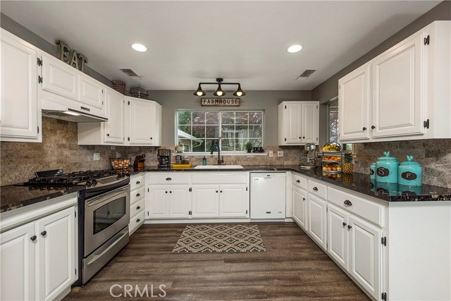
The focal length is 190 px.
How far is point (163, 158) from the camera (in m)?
3.527
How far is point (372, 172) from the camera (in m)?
1.948
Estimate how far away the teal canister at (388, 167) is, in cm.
175.1
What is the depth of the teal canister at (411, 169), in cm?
159.9
